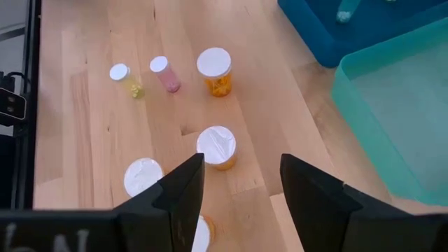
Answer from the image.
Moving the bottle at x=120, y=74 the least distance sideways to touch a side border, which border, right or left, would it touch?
left
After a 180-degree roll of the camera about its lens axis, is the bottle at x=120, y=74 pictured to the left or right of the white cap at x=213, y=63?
right
